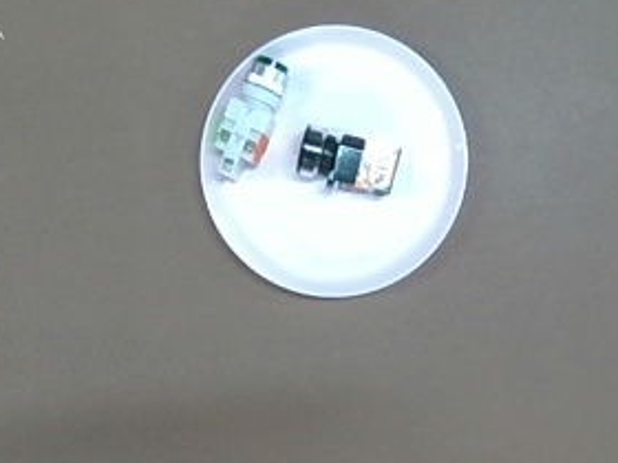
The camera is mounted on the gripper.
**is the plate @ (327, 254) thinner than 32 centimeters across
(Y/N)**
Y.

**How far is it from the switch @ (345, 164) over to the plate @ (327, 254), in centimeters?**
6.7 centimeters.

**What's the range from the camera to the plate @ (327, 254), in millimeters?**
612 millimeters.

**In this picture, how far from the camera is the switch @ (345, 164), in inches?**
22.8 inches.

